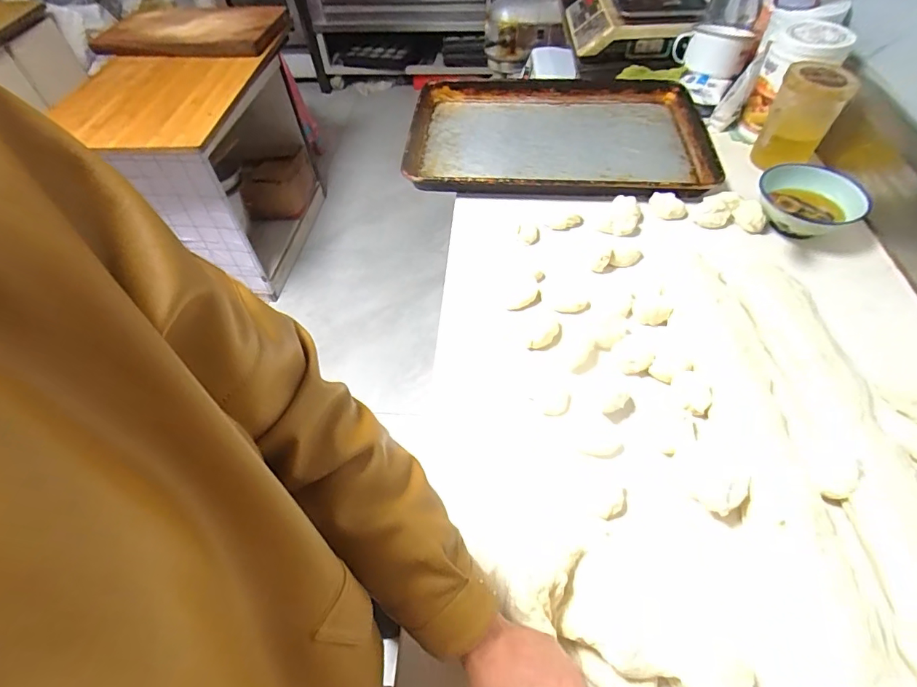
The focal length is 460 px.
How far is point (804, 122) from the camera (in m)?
0.79
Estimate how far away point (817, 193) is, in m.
0.74
